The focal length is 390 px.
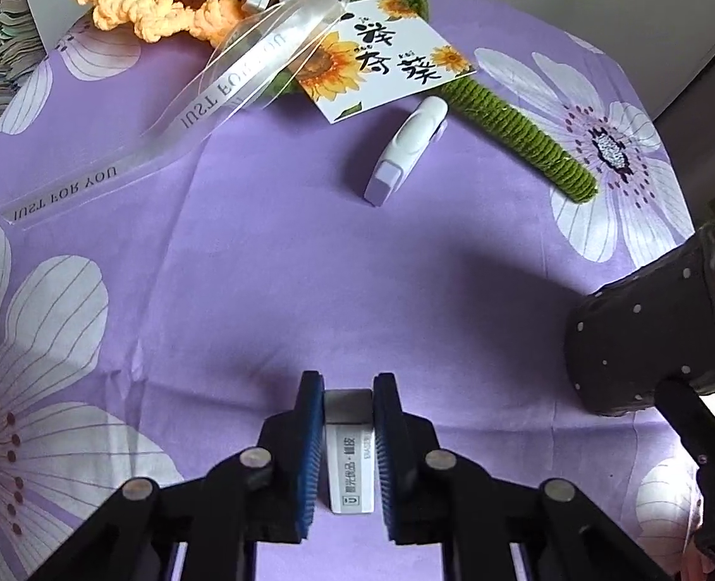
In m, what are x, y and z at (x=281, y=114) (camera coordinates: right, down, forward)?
(-0.044, -0.100, 0.203)

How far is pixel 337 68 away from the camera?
0.616 feet

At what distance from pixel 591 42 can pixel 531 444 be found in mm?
728

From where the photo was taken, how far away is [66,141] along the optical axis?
17.2 centimetres

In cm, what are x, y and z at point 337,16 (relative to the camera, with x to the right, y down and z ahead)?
(-1.1, -15.1, 17.5)

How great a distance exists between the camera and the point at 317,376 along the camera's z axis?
0.121m

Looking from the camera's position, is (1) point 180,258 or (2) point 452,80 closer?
(1) point 180,258

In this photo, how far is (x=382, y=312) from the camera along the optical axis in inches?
6.81

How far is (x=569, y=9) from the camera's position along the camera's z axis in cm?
46.0

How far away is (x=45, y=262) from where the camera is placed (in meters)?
0.147

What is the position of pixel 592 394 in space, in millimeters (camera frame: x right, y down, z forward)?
(118, 52, 164)

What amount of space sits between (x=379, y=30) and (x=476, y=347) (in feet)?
0.642

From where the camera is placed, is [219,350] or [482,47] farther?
[482,47]

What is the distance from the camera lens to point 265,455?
8.0cm

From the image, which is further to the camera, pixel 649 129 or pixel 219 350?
pixel 649 129

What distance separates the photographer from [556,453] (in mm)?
164

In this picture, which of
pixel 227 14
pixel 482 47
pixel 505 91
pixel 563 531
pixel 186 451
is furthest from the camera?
pixel 482 47

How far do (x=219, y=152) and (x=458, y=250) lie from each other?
5.33 inches

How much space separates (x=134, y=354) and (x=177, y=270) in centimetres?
4.2

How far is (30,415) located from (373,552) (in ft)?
0.537

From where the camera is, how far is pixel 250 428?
0.475 ft

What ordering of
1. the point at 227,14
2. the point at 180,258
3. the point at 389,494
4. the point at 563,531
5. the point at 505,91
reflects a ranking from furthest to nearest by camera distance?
the point at 505,91 > the point at 227,14 > the point at 180,258 > the point at 389,494 > the point at 563,531

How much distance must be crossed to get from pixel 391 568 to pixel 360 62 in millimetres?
254
